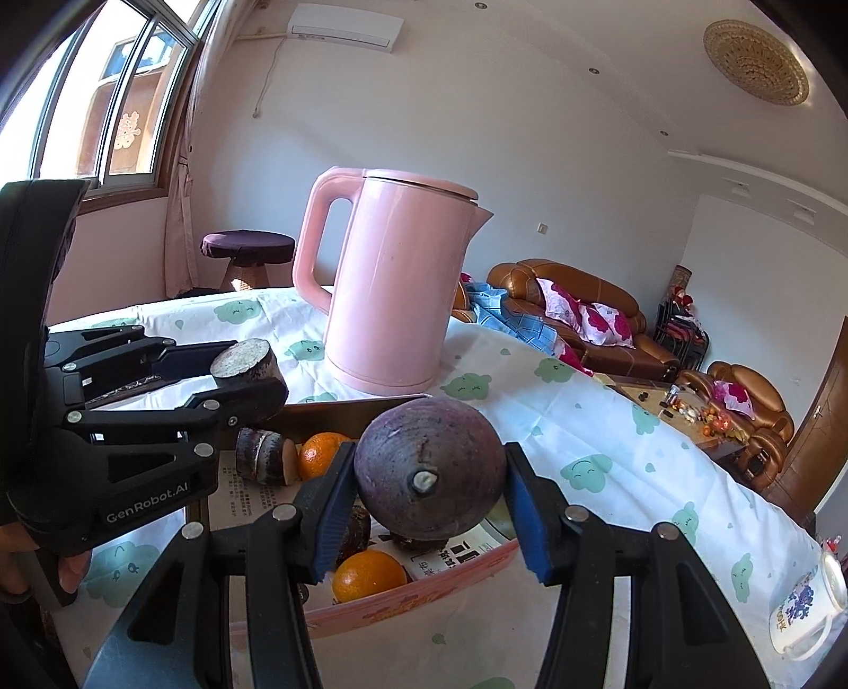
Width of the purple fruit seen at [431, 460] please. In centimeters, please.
It measures about 4.7 cm.
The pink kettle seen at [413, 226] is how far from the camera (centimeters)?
Depth: 27.6 cm.
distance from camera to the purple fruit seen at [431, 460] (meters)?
Approximately 0.088 m.
